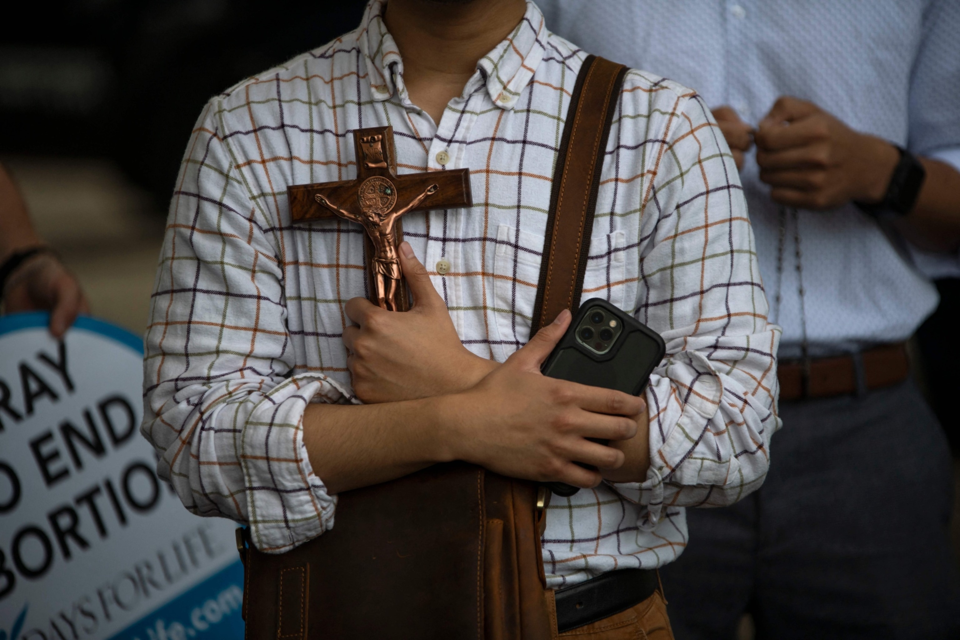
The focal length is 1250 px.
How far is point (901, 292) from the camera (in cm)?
128.5
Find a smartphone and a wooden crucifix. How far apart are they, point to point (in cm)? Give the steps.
Smartphone: pixel (604, 355), depth ≈ 94.1 cm
Wooden crucifix: pixel (381, 207), depth ≈ 96.9 cm
Offset across the image ≈ 20.4 cm
Depth offset = 96.9 - 94.1 = 2.8 cm
Straight-line distance = sqrt(offset across the image^2 + depth offset^2) = sqrt(20.4^2 + 2.8^2) = 20.6 cm
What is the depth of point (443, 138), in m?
1.00
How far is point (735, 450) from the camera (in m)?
0.96
